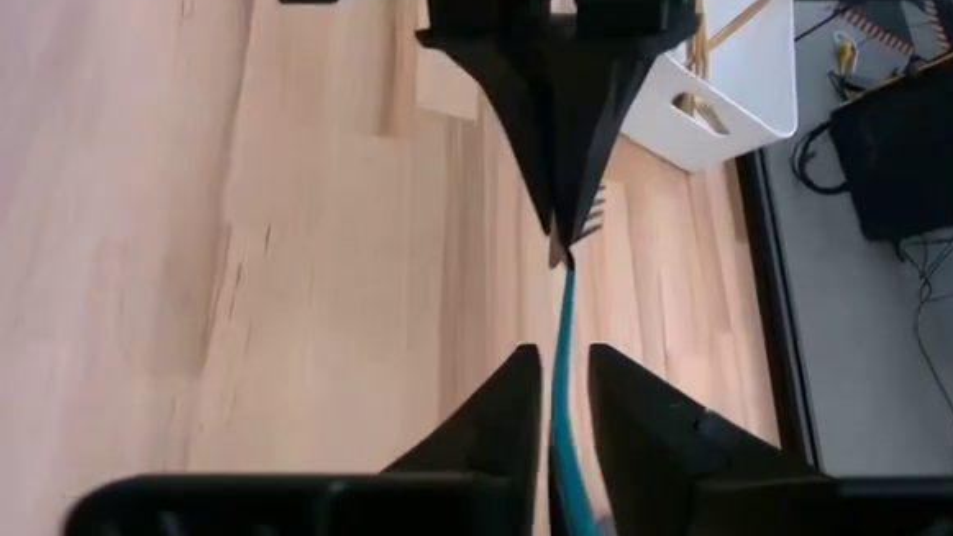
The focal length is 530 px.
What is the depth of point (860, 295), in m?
2.028
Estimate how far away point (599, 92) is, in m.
0.147
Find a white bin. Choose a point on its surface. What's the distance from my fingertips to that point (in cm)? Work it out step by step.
Where the fingertips would meet: pixel (573, 362), depth ≈ 10.9 cm
White bin: pixel (745, 89), depth ≈ 41.7 cm
Ahead = object depth - fingertip depth = 41.7 - 10.9 = 30.8 cm
Right of the fingertips ≈ 16.6 cm
Down from the fingertips ≈ -16.3 cm
Total distance = √(ahead² + right² + down²) = √(30.8² + 16.6² + (-16.3)²) = 38.6 cm
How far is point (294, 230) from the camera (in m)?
0.267
